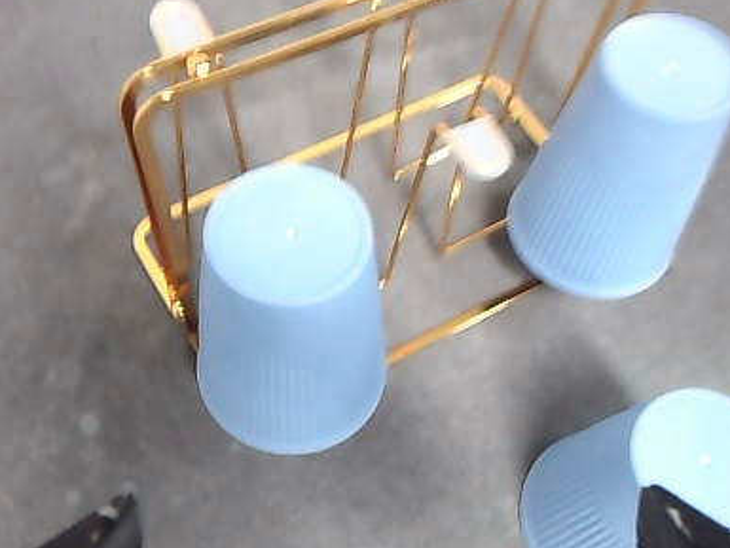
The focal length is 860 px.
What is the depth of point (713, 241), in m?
0.484
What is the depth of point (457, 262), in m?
0.459
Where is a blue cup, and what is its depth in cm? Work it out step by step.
Pixel: (291, 361)
Opposite edges: (200, 310), (382, 310)
Apparent span = 382 - 200 = 182 px
True span ≈ 6.5 cm
Depth = focal length * true span / apparent span = 860 * 6.5 / 182 = 30.7 cm
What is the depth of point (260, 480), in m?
0.399
